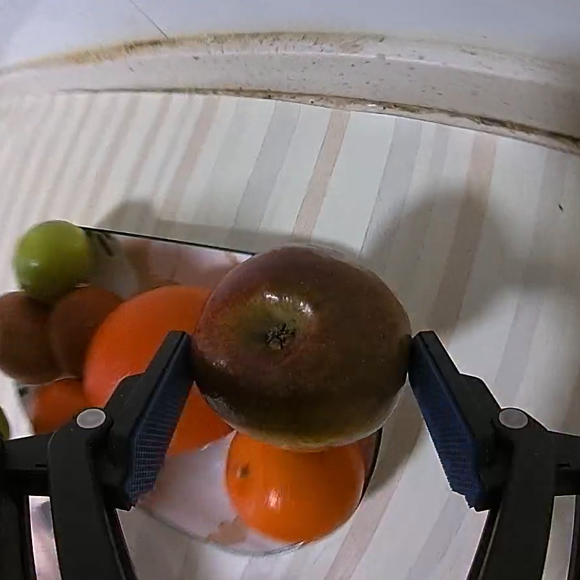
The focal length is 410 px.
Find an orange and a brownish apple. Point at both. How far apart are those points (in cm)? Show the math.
Orange: at (294, 497), depth ≈ 12.9 cm
Brownish apple: at (301, 339), depth ≈ 9.5 cm
Difference in the image plane ≈ 7.3 cm
Depth difference = 12.9 - 9.5 = 3.4 cm
Total distance = √(difference in the image plane² + depth difference²) = √(7.3² + 3.4²) = 8.1 cm
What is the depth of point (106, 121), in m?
0.309
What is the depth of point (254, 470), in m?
0.138
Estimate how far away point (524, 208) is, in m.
0.184
